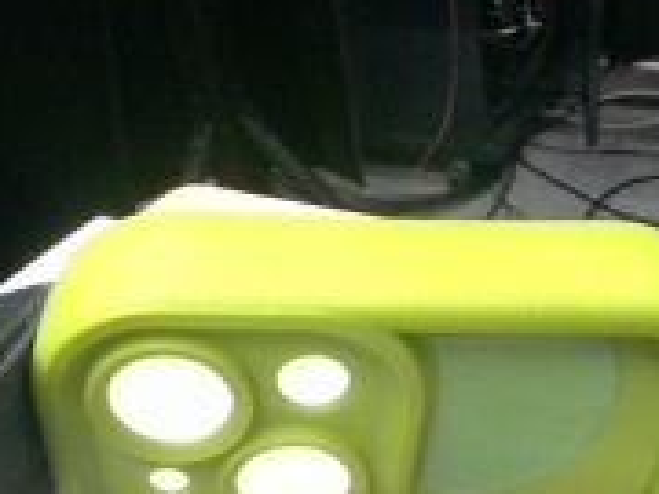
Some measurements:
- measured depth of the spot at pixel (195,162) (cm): 165.4
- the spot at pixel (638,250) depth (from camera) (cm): 8.1
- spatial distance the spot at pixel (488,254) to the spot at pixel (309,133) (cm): 159.4
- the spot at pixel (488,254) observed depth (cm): 7.9
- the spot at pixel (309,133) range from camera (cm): 165.5
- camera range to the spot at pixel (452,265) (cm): 7.8
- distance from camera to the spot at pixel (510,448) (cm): 8.4
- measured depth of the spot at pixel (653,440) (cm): 8.5
